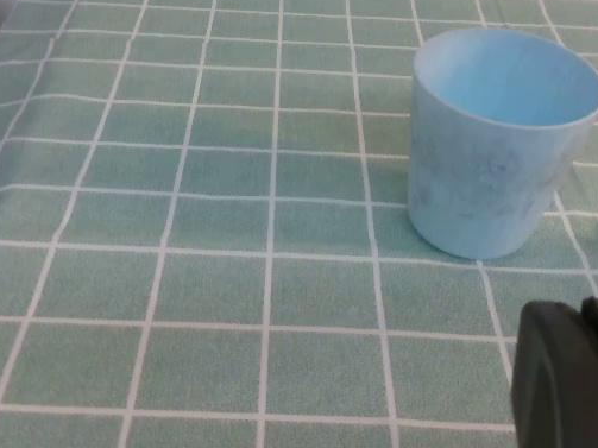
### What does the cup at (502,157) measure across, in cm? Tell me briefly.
The breadth of the cup at (502,157) is about 6.9 cm.

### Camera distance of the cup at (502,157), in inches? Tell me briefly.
The cup at (502,157) has a depth from the camera of 11.7 in.

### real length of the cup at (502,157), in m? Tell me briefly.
Lengthwise, the cup at (502,157) comes in at around 0.106 m.

